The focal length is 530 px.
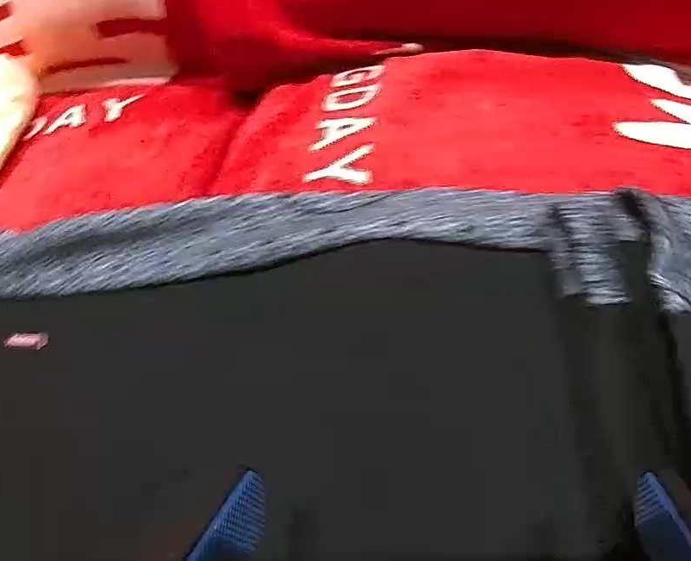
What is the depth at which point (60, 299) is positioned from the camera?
0.210m

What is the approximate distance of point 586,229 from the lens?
6.63 inches

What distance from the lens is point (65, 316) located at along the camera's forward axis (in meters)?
0.205

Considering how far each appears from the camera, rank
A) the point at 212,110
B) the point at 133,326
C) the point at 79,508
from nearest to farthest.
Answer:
the point at 79,508 < the point at 133,326 < the point at 212,110

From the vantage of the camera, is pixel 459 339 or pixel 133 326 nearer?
pixel 459 339

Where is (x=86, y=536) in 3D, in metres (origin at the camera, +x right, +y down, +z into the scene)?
(-0.093, 0.083, 0.151)

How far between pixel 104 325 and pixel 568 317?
0.177 metres

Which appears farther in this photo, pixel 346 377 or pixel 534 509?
pixel 346 377

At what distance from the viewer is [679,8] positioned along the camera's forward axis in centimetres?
27.6

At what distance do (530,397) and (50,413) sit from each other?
0.175 m

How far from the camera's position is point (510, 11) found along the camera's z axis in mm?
312

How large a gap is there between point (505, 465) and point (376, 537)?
0.043m

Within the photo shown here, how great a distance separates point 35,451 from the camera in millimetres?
169

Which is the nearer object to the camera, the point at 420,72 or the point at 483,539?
the point at 483,539

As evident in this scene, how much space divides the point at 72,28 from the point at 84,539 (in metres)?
0.349

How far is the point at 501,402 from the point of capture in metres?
0.156

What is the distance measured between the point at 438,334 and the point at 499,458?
4.6 cm

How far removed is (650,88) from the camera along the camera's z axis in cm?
30.3

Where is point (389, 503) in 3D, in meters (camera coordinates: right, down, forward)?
(0.011, 0.064, 0.144)

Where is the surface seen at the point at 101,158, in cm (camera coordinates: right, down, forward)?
(-16.3, -8.1, 31.9)

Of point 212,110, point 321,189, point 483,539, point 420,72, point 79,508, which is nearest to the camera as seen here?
point 483,539

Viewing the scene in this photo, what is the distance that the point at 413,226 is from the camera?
0.645 ft

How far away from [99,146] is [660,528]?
364 millimetres
